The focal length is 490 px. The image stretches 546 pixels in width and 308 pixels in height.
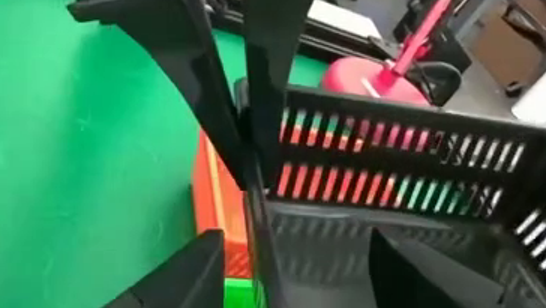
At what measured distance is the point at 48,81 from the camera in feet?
1.228

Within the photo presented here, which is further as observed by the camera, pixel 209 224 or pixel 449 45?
pixel 449 45

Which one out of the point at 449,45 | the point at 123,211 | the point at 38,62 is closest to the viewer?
the point at 123,211

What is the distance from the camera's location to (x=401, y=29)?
2.912m

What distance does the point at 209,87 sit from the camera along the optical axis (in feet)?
0.469

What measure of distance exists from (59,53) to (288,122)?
27.8cm

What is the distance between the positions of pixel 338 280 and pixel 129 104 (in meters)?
0.265

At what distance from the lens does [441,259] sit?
88 mm

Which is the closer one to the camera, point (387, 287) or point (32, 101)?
point (387, 287)

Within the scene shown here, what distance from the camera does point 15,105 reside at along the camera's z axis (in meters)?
0.343

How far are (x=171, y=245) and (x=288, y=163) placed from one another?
0.139m

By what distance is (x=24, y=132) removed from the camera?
0.329 meters

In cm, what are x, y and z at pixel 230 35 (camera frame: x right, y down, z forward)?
(-5.0, -13.6, 55.9)

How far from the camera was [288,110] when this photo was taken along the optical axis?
8.18 inches

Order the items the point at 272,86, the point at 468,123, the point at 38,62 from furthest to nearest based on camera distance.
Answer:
the point at 38,62
the point at 468,123
the point at 272,86

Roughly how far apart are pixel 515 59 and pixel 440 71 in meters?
2.999

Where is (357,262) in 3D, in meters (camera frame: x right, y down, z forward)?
(0.036, 0.046, 0.209)

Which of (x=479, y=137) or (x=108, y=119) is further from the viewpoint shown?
(x=108, y=119)

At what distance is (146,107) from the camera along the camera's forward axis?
405 mm

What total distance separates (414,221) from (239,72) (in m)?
0.317

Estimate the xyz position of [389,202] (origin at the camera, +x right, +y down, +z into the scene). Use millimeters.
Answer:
(57, 24, 241)

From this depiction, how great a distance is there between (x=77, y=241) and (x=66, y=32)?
0.220m

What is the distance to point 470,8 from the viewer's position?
2.887m
